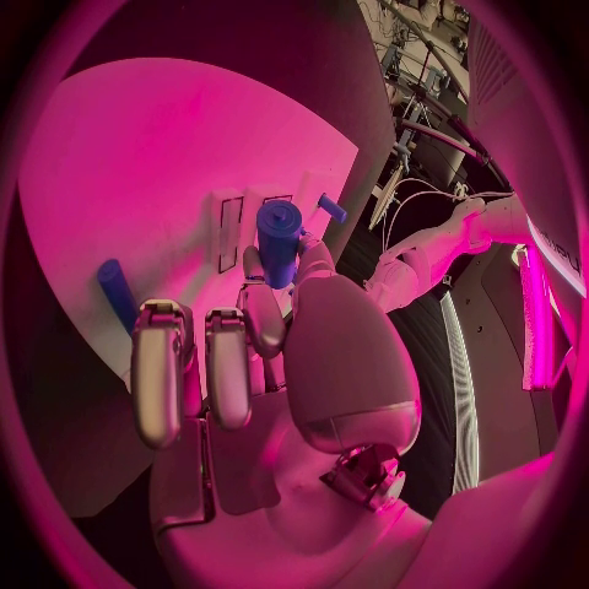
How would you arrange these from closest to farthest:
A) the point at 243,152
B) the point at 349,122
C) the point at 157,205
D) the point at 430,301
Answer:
the point at 157,205
the point at 243,152
the point at 349,122
the point at 430,301

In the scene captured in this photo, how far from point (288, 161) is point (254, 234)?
2.69 inches

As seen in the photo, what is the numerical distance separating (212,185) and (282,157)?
0.071 m

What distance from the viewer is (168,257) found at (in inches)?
3.75

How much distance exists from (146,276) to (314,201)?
8.46 inches

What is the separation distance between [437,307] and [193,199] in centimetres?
320.9

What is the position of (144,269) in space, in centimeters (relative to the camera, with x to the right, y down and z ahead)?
(-9.5, -1.3, 8.2)

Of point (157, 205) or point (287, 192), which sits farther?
point (287, 192)

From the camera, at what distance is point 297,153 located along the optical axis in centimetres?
14.3

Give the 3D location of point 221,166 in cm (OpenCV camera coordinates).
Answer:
(-4.6, -6.9, 9.3)

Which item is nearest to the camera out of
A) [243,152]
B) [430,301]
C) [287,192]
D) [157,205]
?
[157,205]

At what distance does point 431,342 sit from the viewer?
1.489 m

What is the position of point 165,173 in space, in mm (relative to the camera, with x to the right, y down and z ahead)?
(-69, -53, 66)

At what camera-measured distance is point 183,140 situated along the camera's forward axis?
6.4cm

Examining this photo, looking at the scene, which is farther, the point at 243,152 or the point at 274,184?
the point at 274,184

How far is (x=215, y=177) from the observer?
0.308ft

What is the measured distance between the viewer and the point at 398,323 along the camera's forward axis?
4.474 ft

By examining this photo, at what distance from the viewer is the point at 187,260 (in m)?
0.111

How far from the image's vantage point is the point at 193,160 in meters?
0.075

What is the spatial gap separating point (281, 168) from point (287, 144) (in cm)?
2.0

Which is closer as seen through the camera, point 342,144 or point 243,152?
point 243,152

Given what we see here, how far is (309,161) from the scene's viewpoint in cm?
16.5

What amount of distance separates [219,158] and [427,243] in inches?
15.74
